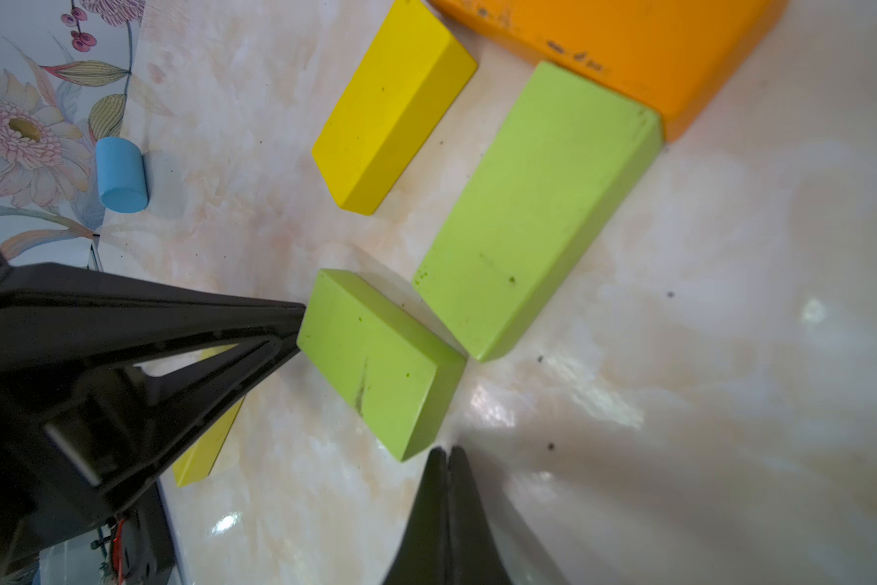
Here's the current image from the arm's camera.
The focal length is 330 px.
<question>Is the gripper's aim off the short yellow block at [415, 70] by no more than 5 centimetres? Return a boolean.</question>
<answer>false</answer>
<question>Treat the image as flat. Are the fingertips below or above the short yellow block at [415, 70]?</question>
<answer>below</answer>
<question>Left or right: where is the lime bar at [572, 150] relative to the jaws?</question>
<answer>right</answer>
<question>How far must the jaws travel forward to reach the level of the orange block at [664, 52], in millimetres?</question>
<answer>about 11 millimetres</answer>
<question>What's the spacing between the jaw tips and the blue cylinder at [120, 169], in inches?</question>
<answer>about 14.2 inches</answer>
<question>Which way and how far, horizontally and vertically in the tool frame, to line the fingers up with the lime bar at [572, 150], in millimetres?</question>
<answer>right 25 millimetres, up 80 millimetres</answer>
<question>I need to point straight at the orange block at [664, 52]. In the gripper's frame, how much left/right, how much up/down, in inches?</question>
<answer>right 1.5 inches, up 3.8 inches</answer>
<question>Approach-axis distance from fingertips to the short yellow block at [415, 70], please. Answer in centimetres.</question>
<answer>about 5.0 centimetres</answer>
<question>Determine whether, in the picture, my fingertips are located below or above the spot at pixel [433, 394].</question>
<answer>below</answer>
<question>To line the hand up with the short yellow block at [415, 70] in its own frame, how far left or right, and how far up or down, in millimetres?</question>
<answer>left 12 millimetres, up 97 millimetres</answer>
